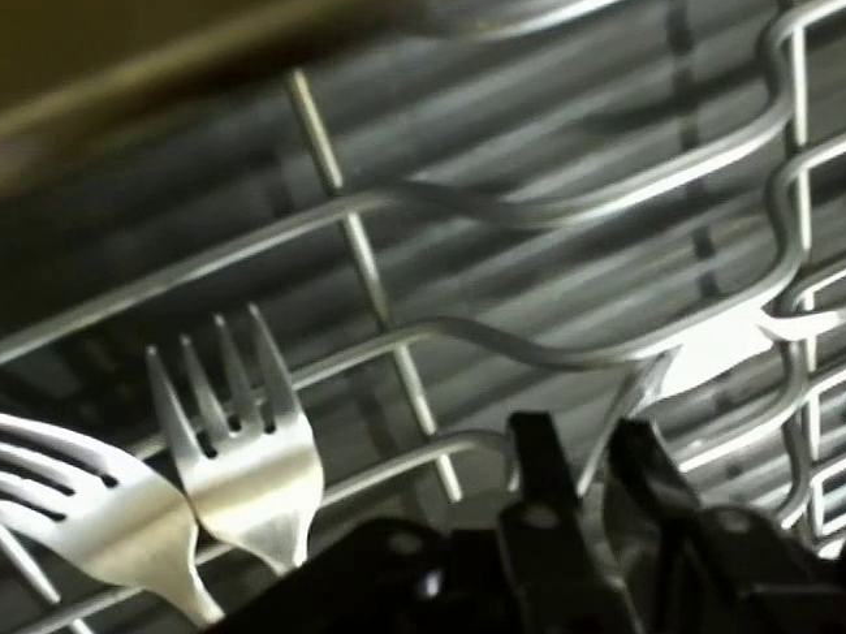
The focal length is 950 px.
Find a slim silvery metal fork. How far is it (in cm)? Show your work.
Location: (254, 479)
Opposite edges: (179, 472), (308, 423)
Size in the image = √((308 − 179)² + (472 − 423)²) = 138 px
True size ≈ 2.6 cm
Distance from the camera = focal length × true size ÷ size in the image = 950 × 2.6 ÷ 138 = 17.9 cm
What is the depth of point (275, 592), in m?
0.110
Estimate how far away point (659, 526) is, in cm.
13.1
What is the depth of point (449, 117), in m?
0.180
